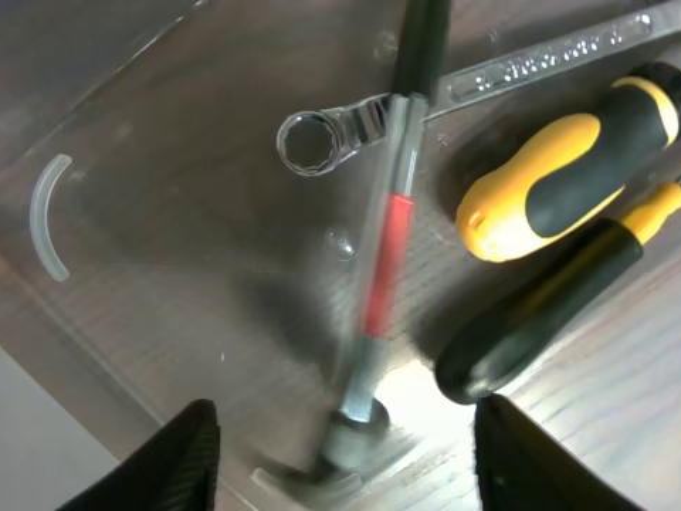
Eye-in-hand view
> Find the distance between the point at [298, 242] and the camera.
(A) 288 mm (B) 555 mm (C) 150 mm
C
> Please give distance of the point at [423, 286] from the point at [75, 331].
(A) 115 mm (B) 56 mm (C) 13 mm (D) 27 mm
A
> From this vantage point, how far off is the point at [392, 376]?
(A) 160 mm (B) 96 mm
A
> From the camera's point of view, is the point at [75, 331] more than 300 mm away?
(A) No (B) Yes
A
> Tell me how far into the scene the point at [414, 243] sits, measured from the camera.
(A) 152 mm (B) 278 mm
A
> Judge whether the point at [416, 125] lies more than 300 mm away from the camera.
(A) No (B) Yes
A
> What's the camera's distance to the point at [169, 386]?
(A) 158 mm (B) 244 mm
A
> Guess how far the point at [423, 286] is from the lens.
(A) 429 mm (B) 258 mm (C) 155 mm
C
